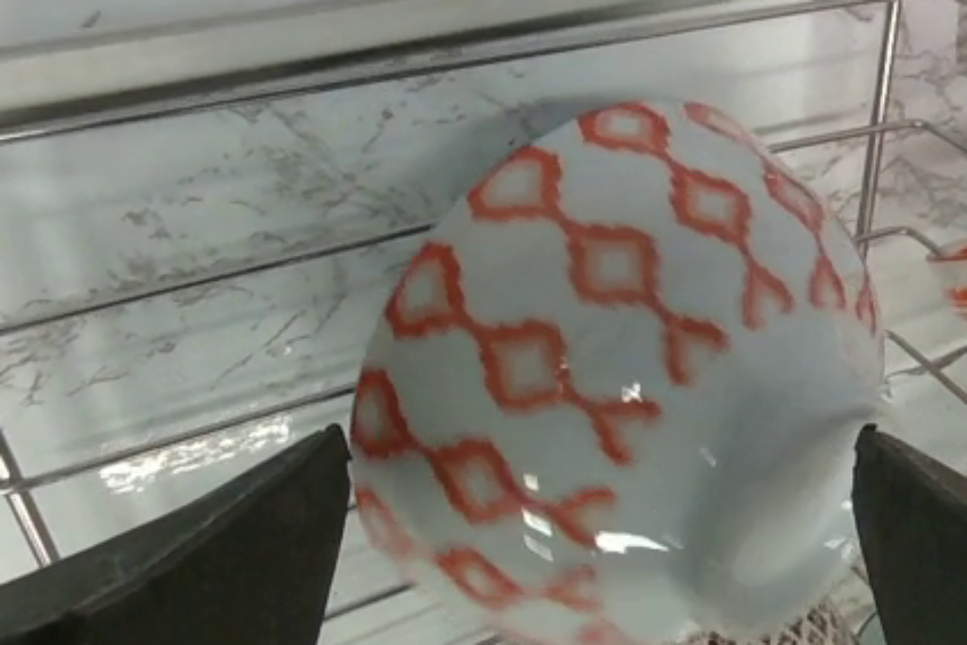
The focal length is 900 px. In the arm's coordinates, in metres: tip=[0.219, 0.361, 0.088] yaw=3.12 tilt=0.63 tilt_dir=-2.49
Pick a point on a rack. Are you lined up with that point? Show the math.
Rack: at (10, 99)
Going straight down, the gripper lands at: (596, 456)
Error right in the image ≈ -0.071 m
Error up in the image ≈ 0.052 m
Image right, in the arm's axes = (cos(yaw), sin(yaw)) = (cos(3.12), sin(3.12)) = (-1.000, 0.022)
Image up, in the arm's axes = (-sin(yaw), cos(yaw)) = (-0.022, -1.000)
Move = error right · image right + error up · image up = -0.071 · (-1.000, 0.022) + 0.052 · (-0.022, -1.000) = (0.070, -0.054) m
Goal = tip + move = (0.219, 0.361) + (0.070, -0.054) = (0.289, 0.307) m
Distance to move = √(0.070² + (-0.054)²) = 0.088 m
Lined up (within 0.02 m)? 0.088 ≥ 0.02, so no
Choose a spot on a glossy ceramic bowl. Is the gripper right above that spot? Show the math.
Glossy ceramic bowl: at (620, 385)
Going straight down, the gripper lands at: (596, 456)
Error right in the image ≈ 0.001 m
Error up in the image ≈ 0.016 m
Image right, in the arm's axes = (cos(yaw), sin(yaw)) = (cos(3.12), sin(3.12)) = (-1.000, 0.022)
Image up, in the arm's axes = (-sin(yaw), cos(yaw)) = (-0.022, -1.000)
Move = error right · image right + error up · image up = 0.001 · (-1.000, 0.022) + 0.016 · (-0.022, -1.000) = (-0.001, -0.016) m
Goal = tip + move = (0.219, 0.361) + (-0.001, -0.016) = (0.218, 0.345) m
Distance to move = √((-0.001)² + (-0.016)²) = 0.016 m
Lined up (within 0.02 m)? 0.016 < 0.02, so yes
